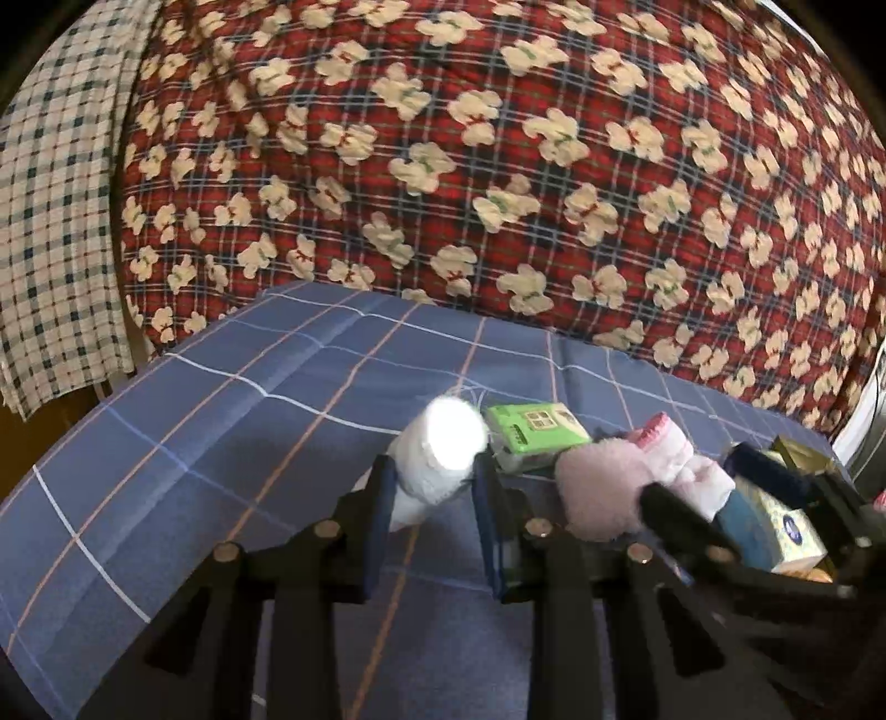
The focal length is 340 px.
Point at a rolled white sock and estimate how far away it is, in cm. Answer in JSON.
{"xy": [438, 454], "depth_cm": 10.8}
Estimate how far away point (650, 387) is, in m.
0.367
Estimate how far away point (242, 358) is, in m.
0.275
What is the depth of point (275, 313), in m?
0.365
